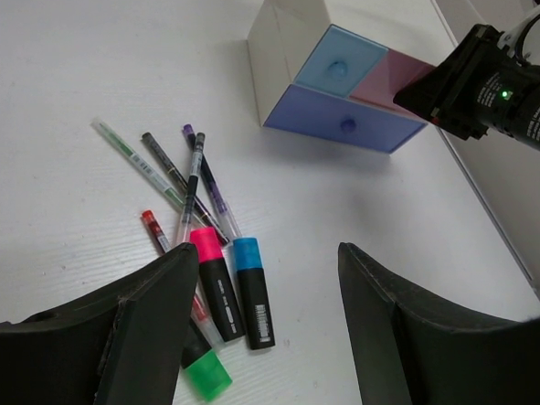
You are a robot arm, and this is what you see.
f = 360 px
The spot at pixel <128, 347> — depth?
81 mm
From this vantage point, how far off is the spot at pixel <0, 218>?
282 mm
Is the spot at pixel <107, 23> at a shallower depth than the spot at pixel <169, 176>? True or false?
false
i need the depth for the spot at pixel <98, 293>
92 mm
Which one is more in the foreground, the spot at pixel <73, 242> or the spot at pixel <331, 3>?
the spot at pixel <73, 242>
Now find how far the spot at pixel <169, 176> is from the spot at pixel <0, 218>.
143 mm
